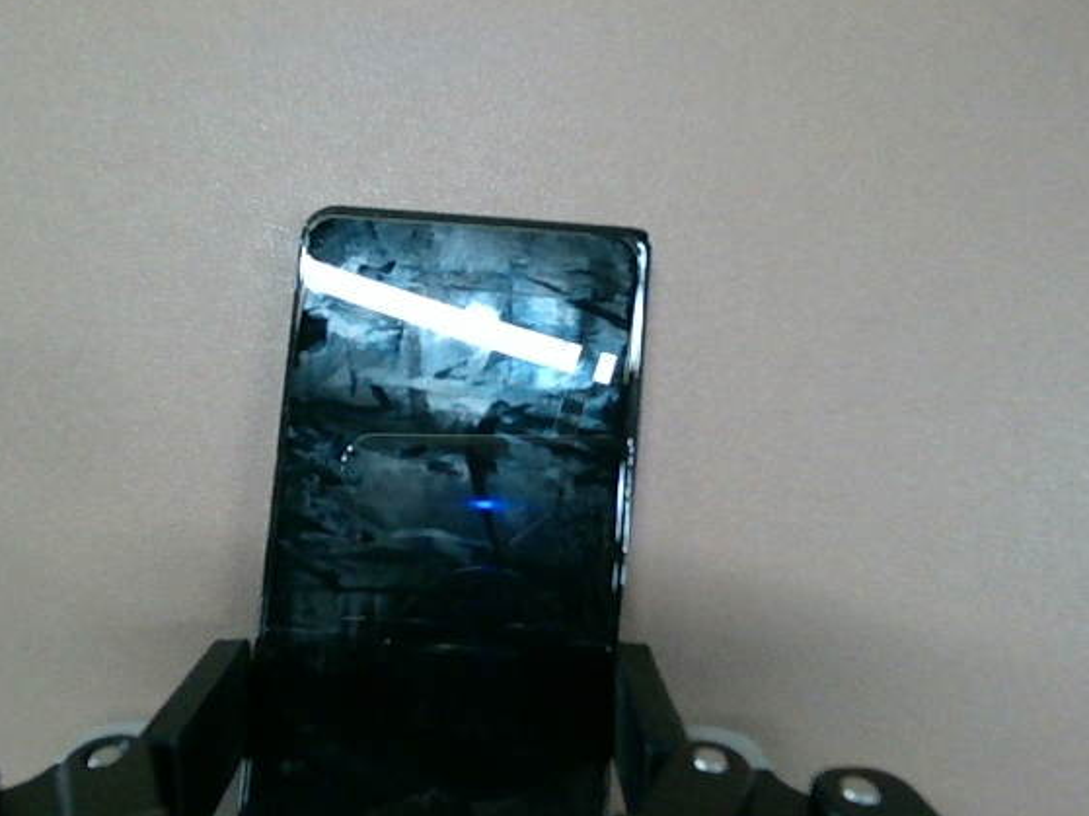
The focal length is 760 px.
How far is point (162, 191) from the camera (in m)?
0.165
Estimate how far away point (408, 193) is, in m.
0.164
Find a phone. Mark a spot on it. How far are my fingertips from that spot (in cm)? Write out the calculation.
Where the fingertips would meet: pixel (436, 674), depth ≈ 16.4 cm
Phone: pixel (456, 445), depth ≈ 15.0 cm
Ahead = object depth - fingertip depth = 15.0 - 16.4 = -1.4 cm
Right of the fingertips ≈ 0.5 cm
Down from the fingertips ≈ -5.1 cm
Straight-line distance = sqrt(ahead^2 + right^2 + down^2) = sqrt((-1.4)^2 + 0.5^2 + (-5.1)^2) = 5.3 cm
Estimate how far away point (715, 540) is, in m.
0.158
